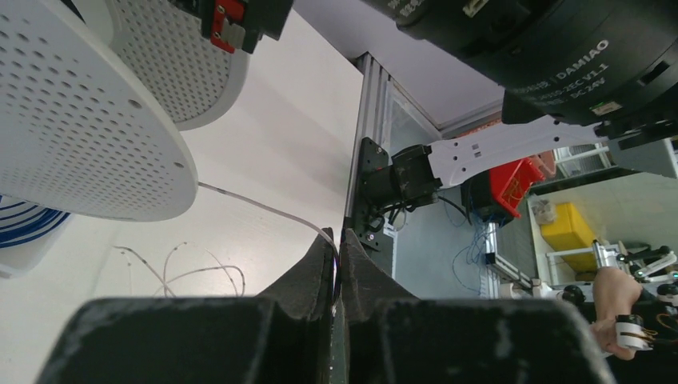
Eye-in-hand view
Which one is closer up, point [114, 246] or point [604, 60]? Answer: Going with point [604, 60].
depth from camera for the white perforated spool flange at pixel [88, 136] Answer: Approximately 10.5cm.
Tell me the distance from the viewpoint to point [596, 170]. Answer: The depth is 382.6cm.
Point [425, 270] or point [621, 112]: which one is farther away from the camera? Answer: I think point [425, 270].
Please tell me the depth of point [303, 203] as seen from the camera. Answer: Point [303, 203] sits about 48.5cm away.
